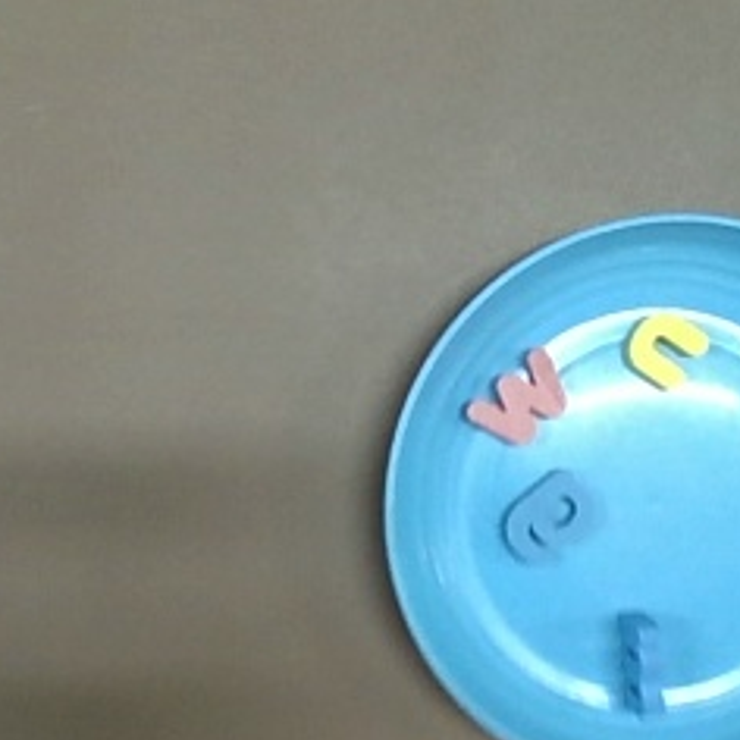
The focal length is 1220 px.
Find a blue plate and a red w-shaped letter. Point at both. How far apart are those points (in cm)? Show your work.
Blue plate: pixel (675, 496), depth ≈ 43.3 cm
Red w-shaped letter: pixel (522, 396), depth ≈ 42.2 cm
Offset across the image ≈ 6.6 cm
Depth offset = 43.3 − 42.2 = 1.1 cm
Straight-line distance = √(offset across the image² + depth offset²) = √(6.6² + 1.1²) = 6.7 cm
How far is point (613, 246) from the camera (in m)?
0.41
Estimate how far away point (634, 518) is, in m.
0.43
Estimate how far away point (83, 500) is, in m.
0.43
